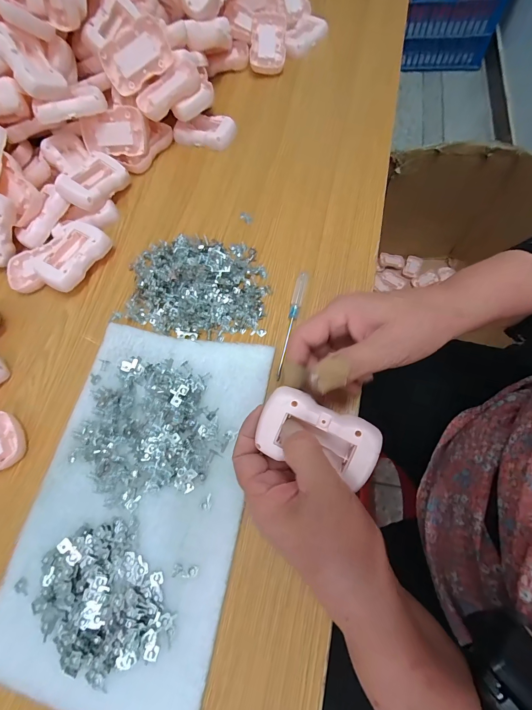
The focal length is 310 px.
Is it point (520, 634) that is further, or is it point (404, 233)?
point (404, 233)

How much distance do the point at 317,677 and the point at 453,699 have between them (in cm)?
9.7

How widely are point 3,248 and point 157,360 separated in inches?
10.48

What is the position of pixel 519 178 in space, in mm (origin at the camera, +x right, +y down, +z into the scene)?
(639, -444, 785)

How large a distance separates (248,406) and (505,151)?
952mm

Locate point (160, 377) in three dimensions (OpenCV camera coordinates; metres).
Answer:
(-0.104, 0.022, 0.306)

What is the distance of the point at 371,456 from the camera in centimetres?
21.1

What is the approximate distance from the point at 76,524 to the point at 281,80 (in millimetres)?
654

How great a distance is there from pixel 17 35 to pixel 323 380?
54.5 centimetres

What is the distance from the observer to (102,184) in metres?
0.40

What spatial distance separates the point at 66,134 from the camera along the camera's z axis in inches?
17.08

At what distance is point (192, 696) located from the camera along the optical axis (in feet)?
0.74

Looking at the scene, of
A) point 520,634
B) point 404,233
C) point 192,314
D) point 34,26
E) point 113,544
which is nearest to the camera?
point 520,634

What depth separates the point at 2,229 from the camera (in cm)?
37.8

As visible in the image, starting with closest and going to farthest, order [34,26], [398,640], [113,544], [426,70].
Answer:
1. [398,640]
2. [113,544]
3. [34,26]
4. [426,70]

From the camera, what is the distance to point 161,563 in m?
0.26

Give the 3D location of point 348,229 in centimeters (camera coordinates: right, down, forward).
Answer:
(9.6, -14.7, 36.5)

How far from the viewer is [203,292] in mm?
335

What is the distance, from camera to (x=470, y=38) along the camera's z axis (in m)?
1.35

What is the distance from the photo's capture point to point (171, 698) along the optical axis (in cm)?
22.3

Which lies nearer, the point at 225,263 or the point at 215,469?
the point at 215,469

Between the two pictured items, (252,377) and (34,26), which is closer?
(252,377)

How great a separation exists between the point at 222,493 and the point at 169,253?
0.884ft
